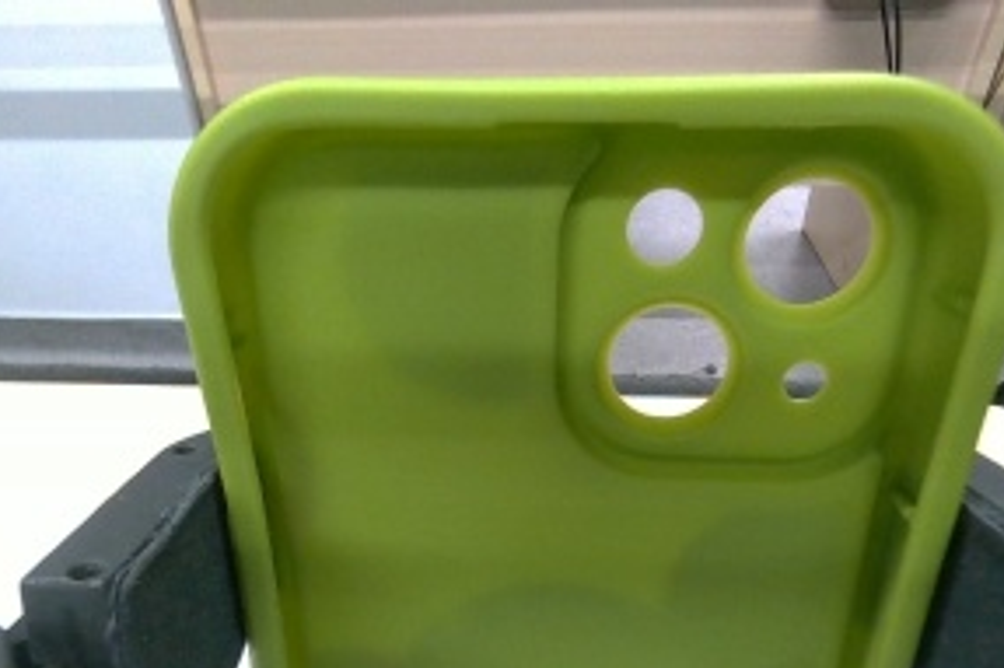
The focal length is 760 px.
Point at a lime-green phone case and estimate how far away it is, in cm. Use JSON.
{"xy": [589, 599], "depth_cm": 8.7}
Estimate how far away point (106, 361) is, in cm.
147.2
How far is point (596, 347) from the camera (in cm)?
7.6
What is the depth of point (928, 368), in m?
0.071
